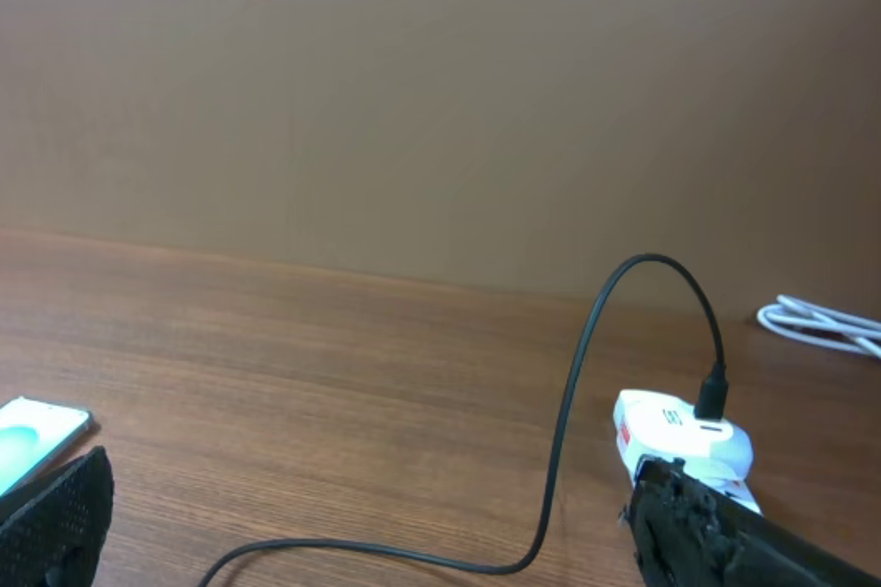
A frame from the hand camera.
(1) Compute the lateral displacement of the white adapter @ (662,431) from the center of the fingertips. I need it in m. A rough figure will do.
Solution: Right by 0.17 meters
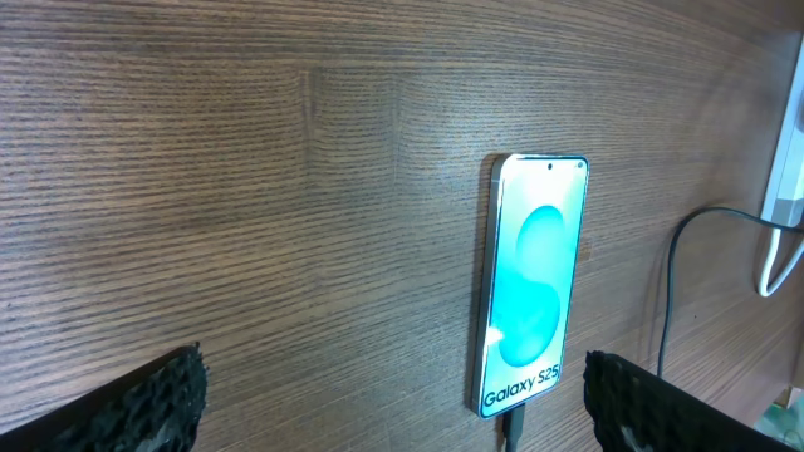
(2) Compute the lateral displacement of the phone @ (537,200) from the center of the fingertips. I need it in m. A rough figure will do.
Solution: Right by 0.07 meters
